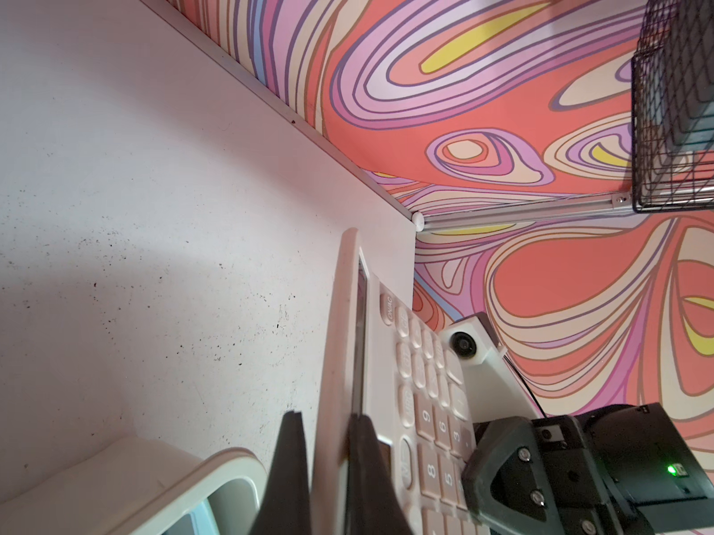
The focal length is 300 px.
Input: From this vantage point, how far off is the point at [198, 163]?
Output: ~30 cm
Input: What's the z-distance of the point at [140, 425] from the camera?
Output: ~26 cm
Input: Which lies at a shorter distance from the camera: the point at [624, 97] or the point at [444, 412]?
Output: the point at [444, 412]
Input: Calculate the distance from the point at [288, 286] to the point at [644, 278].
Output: ~65 cm
